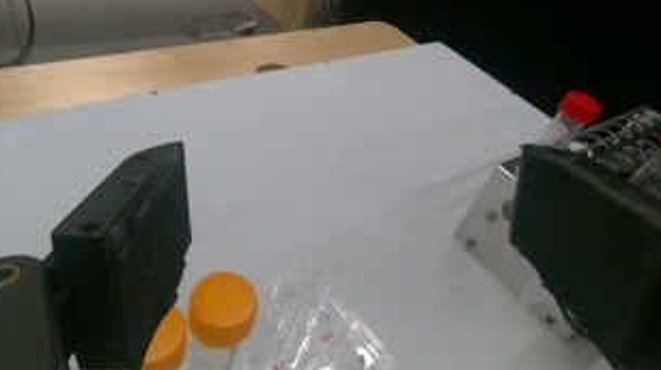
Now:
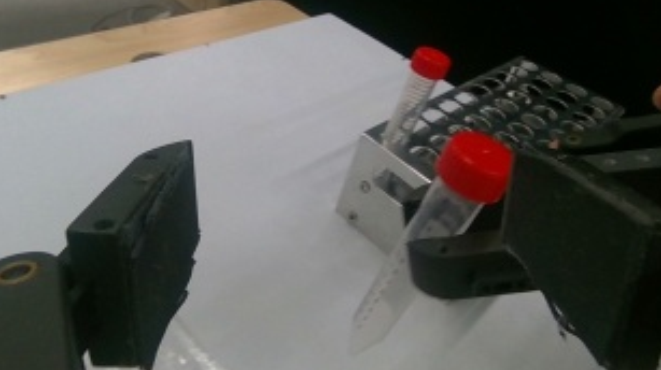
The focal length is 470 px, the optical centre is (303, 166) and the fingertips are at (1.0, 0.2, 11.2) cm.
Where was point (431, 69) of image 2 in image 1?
[582, 113]
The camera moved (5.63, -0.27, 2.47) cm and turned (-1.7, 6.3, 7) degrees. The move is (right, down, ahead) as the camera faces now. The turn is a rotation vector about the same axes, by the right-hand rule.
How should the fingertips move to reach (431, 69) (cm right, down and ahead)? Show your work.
In image 1: (582, 113)
Lens distortion: small
Corrected for the turn = (582, 113) rotated by (1.7, -6.3, -7) degrees = (509, 73)
Parallax in x = 509 − 431 = 78 px
Pixels from centre = 509 − 303 = 206 px
Depth = (focal length × move right − pixels from centre × move ahead) / parallax = (470 × 5.63 − 206 × 2.47) / 78 = (2646.1 − 508.82) / 78 = 2137.28 / 78 = 27.4 cm
Right of the camera = (x − centre x) × depth / focal length = (431 − 303) × 27.4 / 470 = 7.5 cm
Down from the camera = (y − centre y) × depth / focal length = (69 − 166) × 27.4 / 470 = -5.7 cm
From the fingertips = (right, down, depth) − fingertips = (7.5, -5.7, 27.4) − (1.0, 0.2, 11.2) = (6.5, -5.9, 16.2) cm
Between the fingers? no
